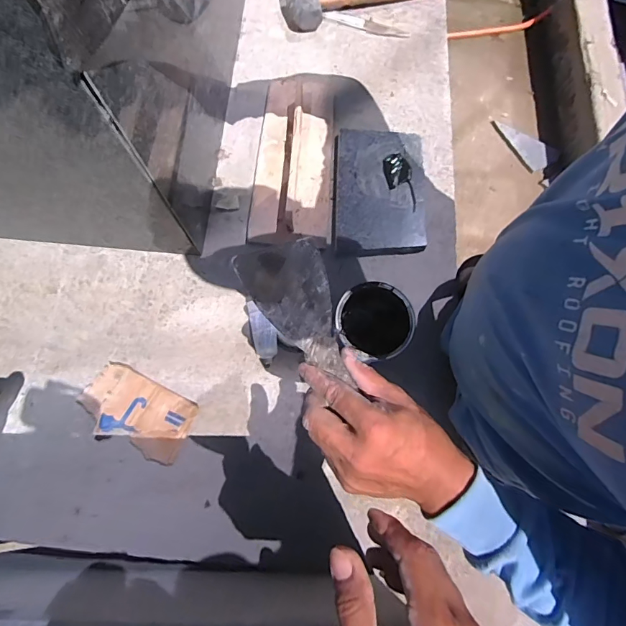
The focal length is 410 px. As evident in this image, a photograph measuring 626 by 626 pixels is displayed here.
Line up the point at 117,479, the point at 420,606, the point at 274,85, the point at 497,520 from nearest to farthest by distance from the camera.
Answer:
the point at 420,606
the point at 497,520
the point at 117,479
the point at 274,85

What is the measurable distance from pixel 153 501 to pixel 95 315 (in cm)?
28.7

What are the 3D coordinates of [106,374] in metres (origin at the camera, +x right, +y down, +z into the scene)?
(-0.308, 0.089, 0.618)

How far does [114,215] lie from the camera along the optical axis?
0.679 meters

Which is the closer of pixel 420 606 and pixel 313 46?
pixel 420 606

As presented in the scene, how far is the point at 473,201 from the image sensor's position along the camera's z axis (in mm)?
1533

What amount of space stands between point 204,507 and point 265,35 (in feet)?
2.824

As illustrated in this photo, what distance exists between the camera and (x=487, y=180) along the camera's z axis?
1572mm

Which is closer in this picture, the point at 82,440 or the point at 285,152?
the point at 82,440

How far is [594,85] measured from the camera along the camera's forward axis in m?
1.456

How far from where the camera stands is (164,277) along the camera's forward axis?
65.8 cm

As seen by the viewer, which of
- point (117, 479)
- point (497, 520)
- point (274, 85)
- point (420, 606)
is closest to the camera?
point (420, 606)

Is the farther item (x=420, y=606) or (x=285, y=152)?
(x=285, y=152)

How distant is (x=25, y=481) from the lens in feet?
1.943

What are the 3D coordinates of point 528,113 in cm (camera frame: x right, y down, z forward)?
(90.8, -84.3, 164.5)

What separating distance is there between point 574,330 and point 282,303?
0.683 feet

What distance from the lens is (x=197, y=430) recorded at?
1.979ft

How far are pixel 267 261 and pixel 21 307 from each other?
519mm

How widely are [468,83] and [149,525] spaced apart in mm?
1934

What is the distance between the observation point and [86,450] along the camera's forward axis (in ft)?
1.987

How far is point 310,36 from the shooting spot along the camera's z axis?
0.789 m

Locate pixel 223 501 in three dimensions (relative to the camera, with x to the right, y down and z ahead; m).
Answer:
(-0.123, 0.253, 0.586)

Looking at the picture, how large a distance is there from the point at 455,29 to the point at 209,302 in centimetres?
181.4
